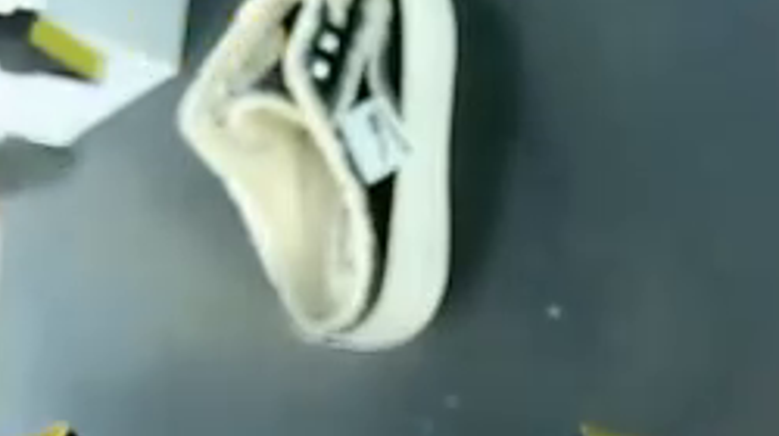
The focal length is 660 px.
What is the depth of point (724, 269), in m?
0.232
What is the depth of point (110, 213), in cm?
58.0
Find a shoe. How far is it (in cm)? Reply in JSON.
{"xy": [328, 113], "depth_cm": 29.1}
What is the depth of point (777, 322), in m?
0.212
